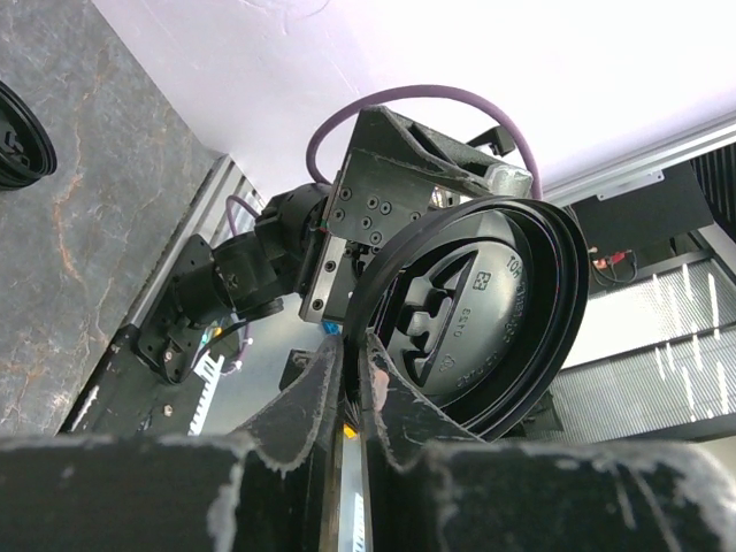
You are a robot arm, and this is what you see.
Between point column 378, row 123 and point column 102, row 113, the one that lies farther from the camera is point column 102, row 113.
The range from the camera to point column 368, row 337 is 13.1 cm.
Of point column 102, row 252 and point column 152, row 82, the lower depth value goes to point column 102, row 252.
Comparing how far point column 10, row 63 and point column 493, row 37 are from the camera, the nearer is point column 10, row 63.
Between point column 152, row 82 and point column 102, row 113, the distance is 13.7 cm.
Point column 102, row 252 and point column 10, row 63 sit about 19.8 cm from each other.
